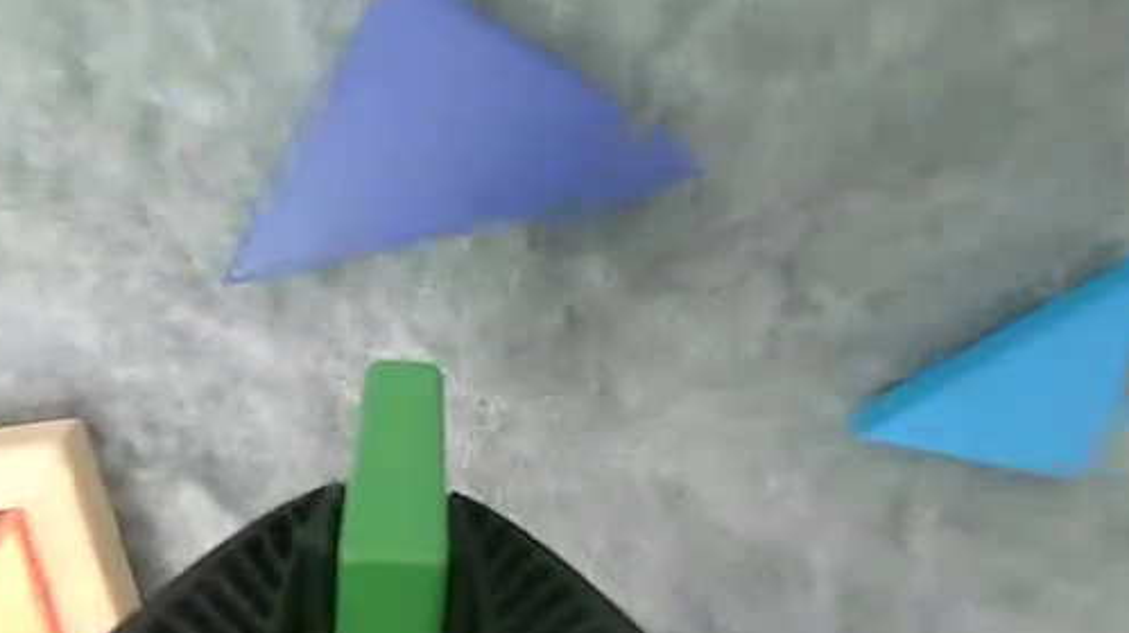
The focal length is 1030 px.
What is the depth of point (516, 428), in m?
0.16
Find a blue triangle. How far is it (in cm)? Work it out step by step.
Location: (1032, 399)
Edges: (1000, 331), (1078, 474)
Span in pixels = √((1078 − 1000)² + (474 − 331)²) = 163 px
Real span ≈ 2.5 cm
Depth = focal length × real span ÷ span in pixels = 1030 × 2.5 ÷ 163 = 15.8 cm
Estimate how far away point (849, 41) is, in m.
0.14
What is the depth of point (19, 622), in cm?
16.3
